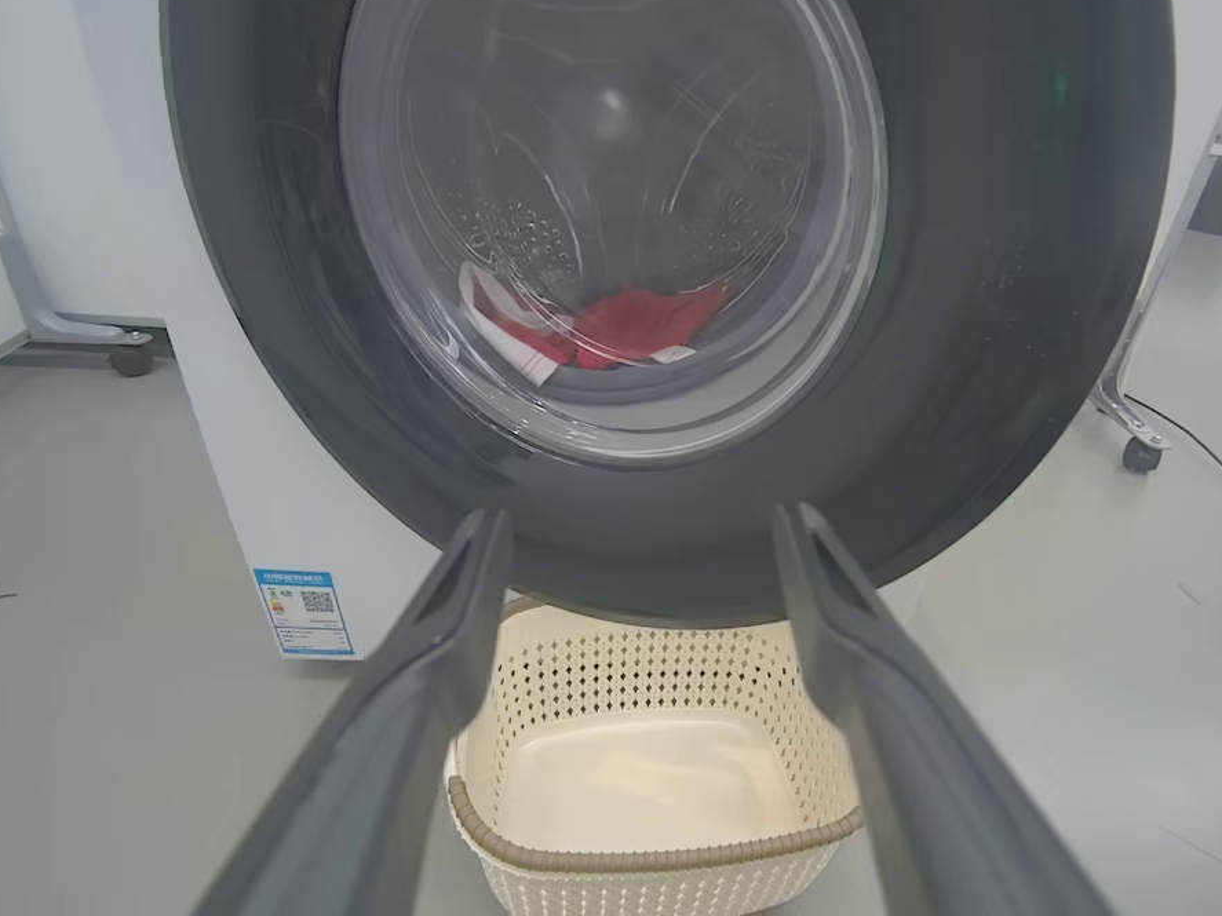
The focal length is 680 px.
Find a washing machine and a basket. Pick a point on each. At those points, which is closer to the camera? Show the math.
Washing machine: pixel (798, 294), depth: about 39.1 cm
Basket: pixel (650, 787), depth: about 47.0 cm
Comparison: 39.1 < 47.0
Answer: washing machine
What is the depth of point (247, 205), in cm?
30.2
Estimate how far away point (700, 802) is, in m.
0.466
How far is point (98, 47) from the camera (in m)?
0.282
